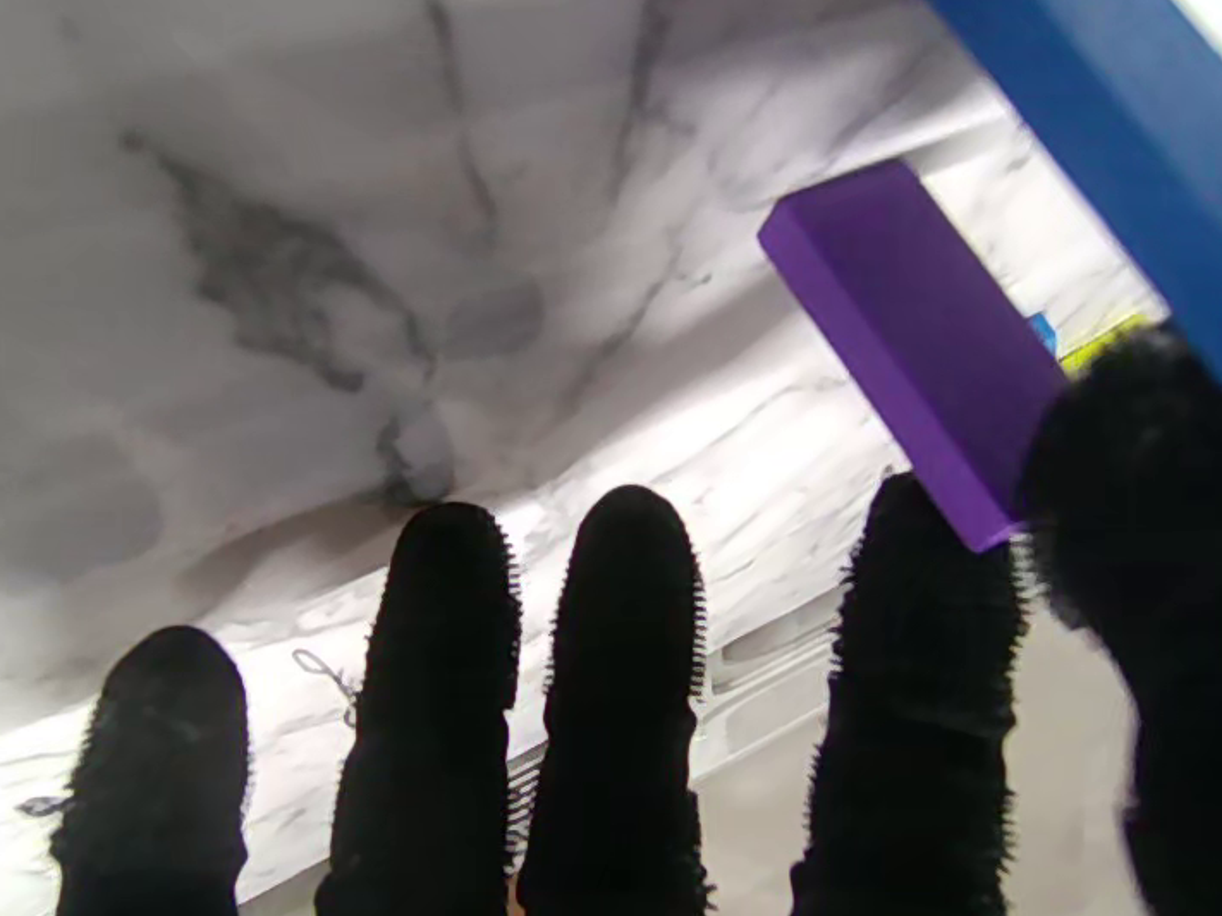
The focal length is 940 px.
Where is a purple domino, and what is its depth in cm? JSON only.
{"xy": [913, 341], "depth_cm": 10.0}
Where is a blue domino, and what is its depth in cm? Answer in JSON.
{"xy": [1152, 134], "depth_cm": 7.0}
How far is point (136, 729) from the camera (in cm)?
9.5
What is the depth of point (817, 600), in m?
0.73
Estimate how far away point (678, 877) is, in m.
0.10
